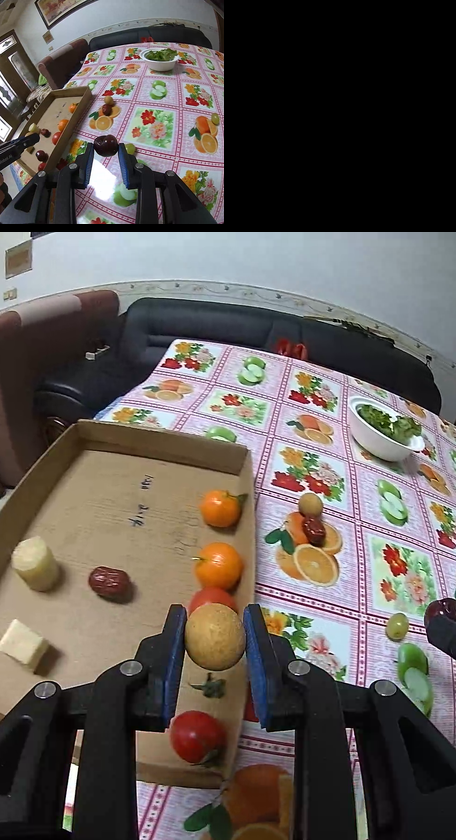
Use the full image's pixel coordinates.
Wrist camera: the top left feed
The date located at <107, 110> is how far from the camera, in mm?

That's 263 mm.

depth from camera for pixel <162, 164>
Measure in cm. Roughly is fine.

It's about 15 cm away.

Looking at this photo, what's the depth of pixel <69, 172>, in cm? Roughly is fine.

Somewhere near 6 cm.

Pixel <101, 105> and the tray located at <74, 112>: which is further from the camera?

Pixel <101, 105> is further away.

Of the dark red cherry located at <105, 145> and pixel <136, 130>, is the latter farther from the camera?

Yes.

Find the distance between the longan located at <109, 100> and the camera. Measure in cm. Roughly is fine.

It's 28 cm away.

